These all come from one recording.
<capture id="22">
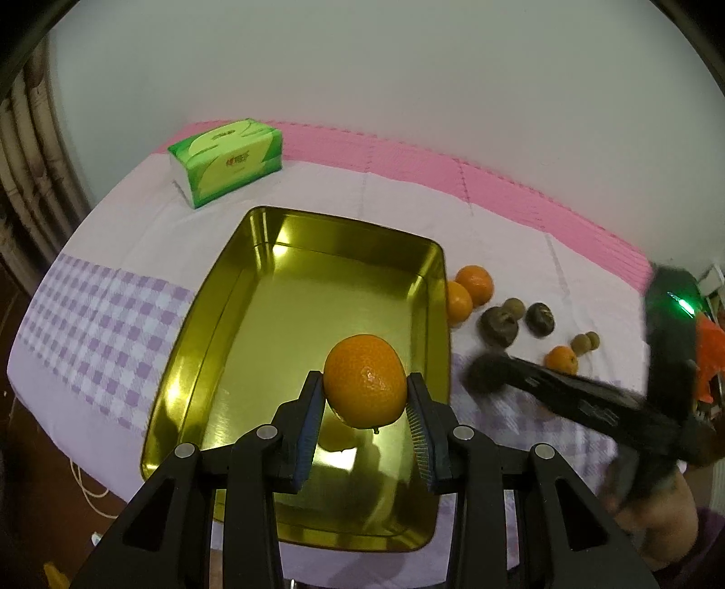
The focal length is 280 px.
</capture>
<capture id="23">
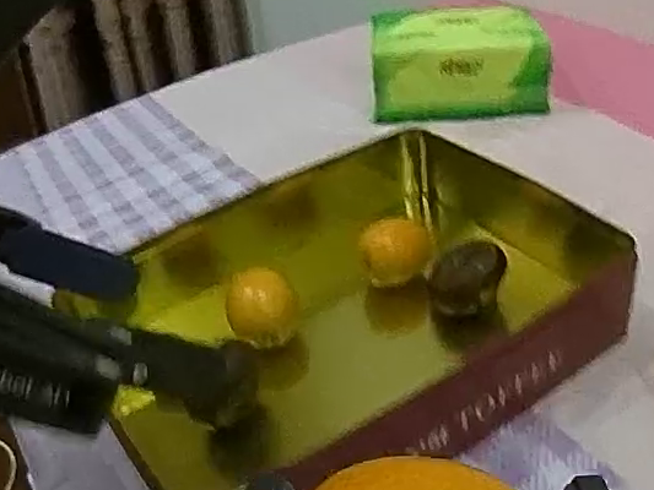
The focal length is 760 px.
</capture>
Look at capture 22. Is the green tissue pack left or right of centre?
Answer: Left.
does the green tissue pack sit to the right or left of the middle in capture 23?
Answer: Right.
